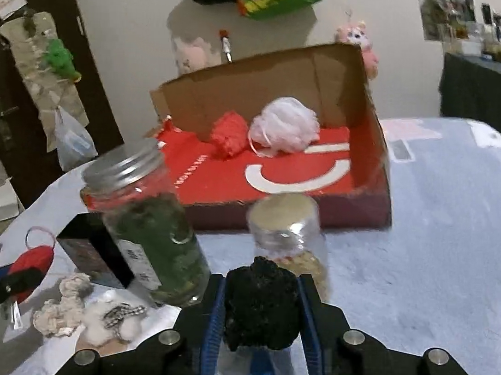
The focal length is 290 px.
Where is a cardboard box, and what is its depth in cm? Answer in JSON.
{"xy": [307, 78], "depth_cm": 40.6}
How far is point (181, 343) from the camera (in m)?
0.069
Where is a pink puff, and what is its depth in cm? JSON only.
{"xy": [287, 124], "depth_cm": 37.4}
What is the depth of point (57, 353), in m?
0.189
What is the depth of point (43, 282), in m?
0.281
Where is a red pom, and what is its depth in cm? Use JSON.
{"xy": [231, 133], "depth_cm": 41.4}
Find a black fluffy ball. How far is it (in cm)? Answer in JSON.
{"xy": [261, 308], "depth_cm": 10.1}
